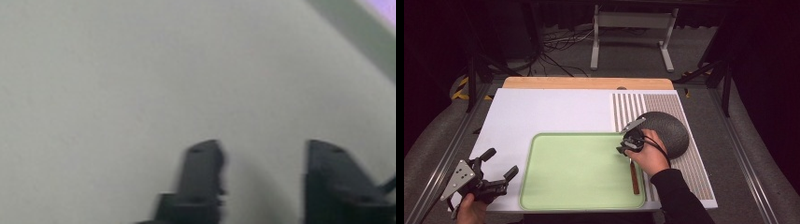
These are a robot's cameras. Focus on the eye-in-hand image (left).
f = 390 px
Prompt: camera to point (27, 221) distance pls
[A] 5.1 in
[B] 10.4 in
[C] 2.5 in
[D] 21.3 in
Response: [A] 5.1 in

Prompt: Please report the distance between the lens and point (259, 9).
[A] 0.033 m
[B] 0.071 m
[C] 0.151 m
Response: [C] 0.151 m

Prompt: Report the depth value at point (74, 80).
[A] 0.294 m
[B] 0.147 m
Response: [B] 0.147 m

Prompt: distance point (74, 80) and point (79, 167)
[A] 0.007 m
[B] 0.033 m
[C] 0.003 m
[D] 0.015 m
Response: [B] 0.033 m

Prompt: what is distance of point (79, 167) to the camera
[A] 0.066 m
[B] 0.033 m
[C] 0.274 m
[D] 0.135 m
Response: [D] 0.135 m

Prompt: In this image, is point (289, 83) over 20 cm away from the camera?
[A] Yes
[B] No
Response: [B] No

